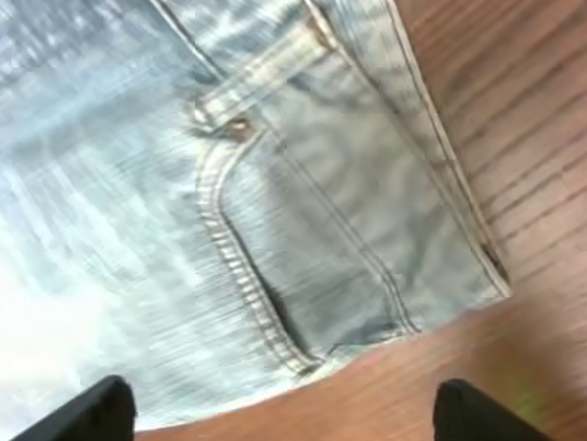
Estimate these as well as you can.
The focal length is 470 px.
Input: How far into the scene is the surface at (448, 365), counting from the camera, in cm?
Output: around 21.6 centimetres
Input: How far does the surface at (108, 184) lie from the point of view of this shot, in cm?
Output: around 18.4 centimetres
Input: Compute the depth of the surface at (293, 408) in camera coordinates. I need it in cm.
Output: around 24.3 centimetres
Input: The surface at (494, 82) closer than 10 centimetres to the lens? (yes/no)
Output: no
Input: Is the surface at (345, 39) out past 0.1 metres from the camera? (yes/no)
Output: yes
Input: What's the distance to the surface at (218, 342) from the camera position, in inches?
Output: around 8.3 inches
